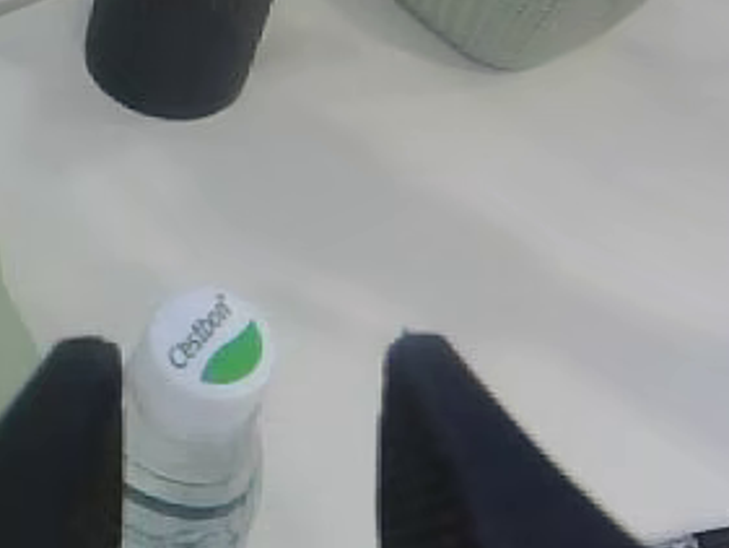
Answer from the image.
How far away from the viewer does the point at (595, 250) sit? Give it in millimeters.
Roughly 611 millimeters
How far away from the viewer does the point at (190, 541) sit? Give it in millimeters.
Roughly 322 millimeters
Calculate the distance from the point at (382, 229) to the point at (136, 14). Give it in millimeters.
Roughly 146 millimeters
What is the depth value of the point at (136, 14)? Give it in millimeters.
Roughly 531 millimeters
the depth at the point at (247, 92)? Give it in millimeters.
Roughly 603 millimeters
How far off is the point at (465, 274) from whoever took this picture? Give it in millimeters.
Roughly 576 millimeters
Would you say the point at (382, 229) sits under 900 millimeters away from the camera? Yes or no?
Yes
